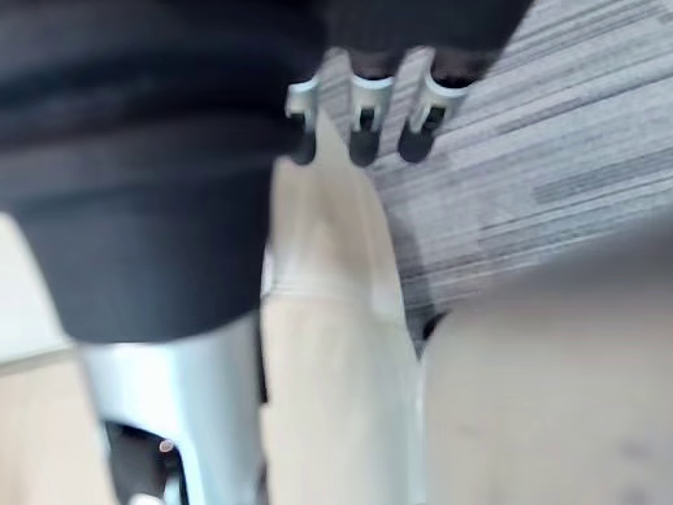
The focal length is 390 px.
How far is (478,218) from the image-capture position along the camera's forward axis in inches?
22.33

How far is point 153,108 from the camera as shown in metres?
0.04

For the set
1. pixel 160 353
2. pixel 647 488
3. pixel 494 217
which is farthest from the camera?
pixel 494 217

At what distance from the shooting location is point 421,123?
0.524 feet

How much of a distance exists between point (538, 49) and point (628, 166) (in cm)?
22.6

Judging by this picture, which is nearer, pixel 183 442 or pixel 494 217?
pixel 183 442

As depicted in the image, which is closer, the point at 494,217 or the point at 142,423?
the point at 142,423

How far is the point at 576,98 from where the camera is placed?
570 millimetres

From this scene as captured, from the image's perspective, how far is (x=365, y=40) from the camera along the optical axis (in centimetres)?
7.9

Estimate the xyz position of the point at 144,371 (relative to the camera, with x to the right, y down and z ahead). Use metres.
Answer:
(-0.030, 0.019, 0.059)

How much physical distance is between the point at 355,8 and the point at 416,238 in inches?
21.08

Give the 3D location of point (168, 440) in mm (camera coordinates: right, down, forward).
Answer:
(-28, 31, 62)

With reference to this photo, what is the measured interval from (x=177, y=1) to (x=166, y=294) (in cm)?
3.7

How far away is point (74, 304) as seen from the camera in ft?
0.19

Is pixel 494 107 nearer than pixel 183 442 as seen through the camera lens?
No

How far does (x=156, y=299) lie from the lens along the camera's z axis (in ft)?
0.18

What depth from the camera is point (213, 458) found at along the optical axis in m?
0.06

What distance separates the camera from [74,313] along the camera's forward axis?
2.27 inches

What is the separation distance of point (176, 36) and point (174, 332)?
4.1 cm

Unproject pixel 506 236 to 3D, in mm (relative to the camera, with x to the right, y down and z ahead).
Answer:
(227, -21, 547)

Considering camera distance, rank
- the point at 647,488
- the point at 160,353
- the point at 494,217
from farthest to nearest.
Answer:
the point at 494,217 → the point at 647,488 → the point at 160,353

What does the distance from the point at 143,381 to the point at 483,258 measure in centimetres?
54.2

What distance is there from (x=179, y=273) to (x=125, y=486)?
1.58 inches
